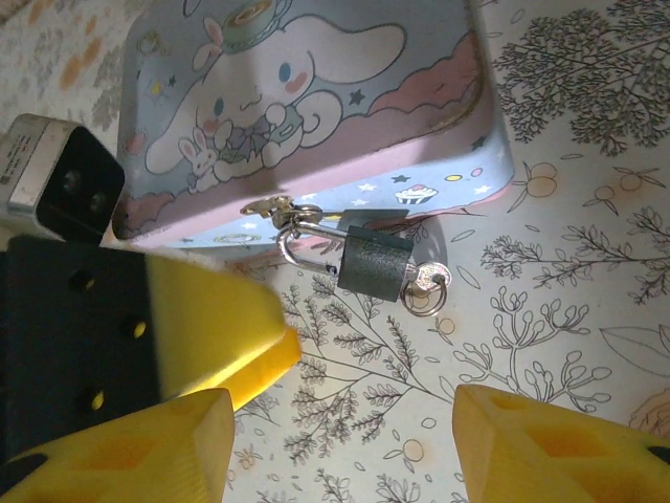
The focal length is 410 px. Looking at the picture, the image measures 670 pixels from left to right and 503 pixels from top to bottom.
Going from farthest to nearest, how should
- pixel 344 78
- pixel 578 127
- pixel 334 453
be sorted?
pixel 334 453
pixel 578 127
pixel 344 78

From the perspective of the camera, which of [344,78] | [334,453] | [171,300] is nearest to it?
[171,300]

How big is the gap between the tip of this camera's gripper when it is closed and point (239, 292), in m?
0.050

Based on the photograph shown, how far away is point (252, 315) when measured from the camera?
0.407 feet

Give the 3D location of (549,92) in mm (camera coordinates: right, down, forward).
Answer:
(90, -68, 173)

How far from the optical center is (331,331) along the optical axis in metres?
0.206

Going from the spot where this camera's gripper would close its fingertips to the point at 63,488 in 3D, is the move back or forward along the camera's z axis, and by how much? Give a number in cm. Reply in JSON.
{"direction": "back", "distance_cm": 3.5}

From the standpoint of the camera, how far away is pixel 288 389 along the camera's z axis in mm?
213

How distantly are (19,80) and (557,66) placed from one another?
2.001 ft

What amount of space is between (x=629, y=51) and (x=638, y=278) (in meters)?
0.090

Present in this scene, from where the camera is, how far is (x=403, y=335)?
18.6cm

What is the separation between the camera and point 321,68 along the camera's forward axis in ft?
0.467

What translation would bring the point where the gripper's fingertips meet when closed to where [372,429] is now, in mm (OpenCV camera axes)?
(14, 45, 92)

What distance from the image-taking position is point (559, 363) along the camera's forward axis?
0.153 m

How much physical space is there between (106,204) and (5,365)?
0.080 meters

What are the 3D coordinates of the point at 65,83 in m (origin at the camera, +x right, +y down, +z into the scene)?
(-0.293, -0.180, 0.435)

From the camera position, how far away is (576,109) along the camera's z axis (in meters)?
0.167

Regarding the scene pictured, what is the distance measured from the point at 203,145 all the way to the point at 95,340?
0.300 feet

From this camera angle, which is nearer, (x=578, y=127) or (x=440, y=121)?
(x=440, y=121)

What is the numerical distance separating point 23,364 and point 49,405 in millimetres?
13

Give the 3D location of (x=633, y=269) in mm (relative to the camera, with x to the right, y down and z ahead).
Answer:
(107, 7, 146)

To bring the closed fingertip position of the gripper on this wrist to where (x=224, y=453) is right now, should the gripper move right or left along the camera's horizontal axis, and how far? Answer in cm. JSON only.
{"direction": "left", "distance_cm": 2.6}

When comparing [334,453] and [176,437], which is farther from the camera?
[334,453]

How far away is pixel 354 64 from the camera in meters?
0.135

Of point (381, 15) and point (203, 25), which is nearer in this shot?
point (381, 15)

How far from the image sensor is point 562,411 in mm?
75

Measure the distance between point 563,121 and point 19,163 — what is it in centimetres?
20.6
